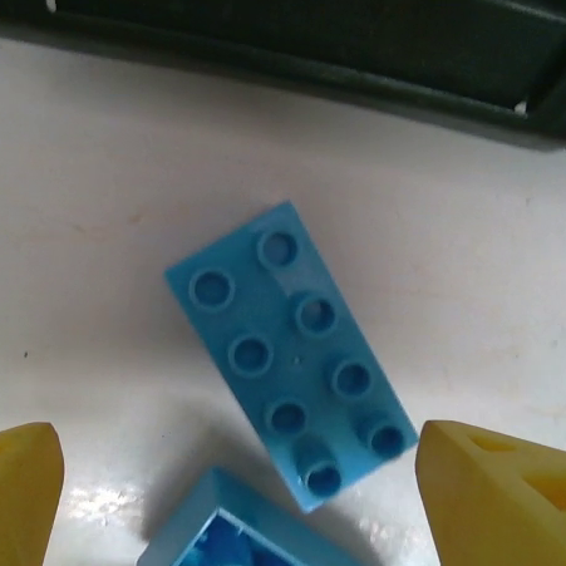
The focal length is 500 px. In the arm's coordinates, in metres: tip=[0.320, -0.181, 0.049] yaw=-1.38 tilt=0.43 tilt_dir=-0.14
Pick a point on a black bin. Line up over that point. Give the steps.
Black bin: at (330, 26)
Spot straight below the gripper: (219, 395)
Offset right in the picture ≈ 0.018 m
Offset up in the picture ≈ 0.077 m
Picture right, in the arm's axes = (cos(yaw), sin(yaw)) = (cos(-1.38), sin(-1.38)) = (0.190, -0.982)
Picture up, in the arm's axes = (-sin(yaw), cos(yaw)) = (0.982, 0.190)
Move = offset right · picture right + offset up · picture up = 0.018 · (0.190, -0.982) + 0.077 · (0.982, 0.190) = (0.079, -0.003) m
Target = tip + move = (0.320, -0.181) + (0.079, -0.003) = (0.399, -0.184) m
Distance to move = √(0.079² + (-0.003)²) = 0.079 m
Lined up before moving (within 0.02 m)? 0.079 ≥ 0.02, so no
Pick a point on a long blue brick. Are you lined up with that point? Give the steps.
Long blue brick: at (293, 353)
Spot straight below the gripper: (219, 395)
Offset right in the picture ≈ 0.014 m
Offset up in the picture ≈ 0.016 m
Picture right, in the arm's axes = (cos(yaw), sin(yaw)) = (cos(-1.38), sin(-1.38)) = (0.190, -0.982)
Picture up, in the arm's axes = (-sin(yaw), cos(yaw)) = (0.982, 0.190)
Move = offset right · picture right + offset up · picture up = 0.014 · (0.190, -0.982) + 0.016 · (0.982, 0.190) = (0.018, -0.011) m
Target = tip + move = (0.320, -0.181) + (0.018, -0.011) = (0.338, -0.192) m
Distance to move = √(0.018² + (-0.011)²) = 0.021 m
Lined up (within 0.02 m)? 0.021 ≥ 0.02, so no
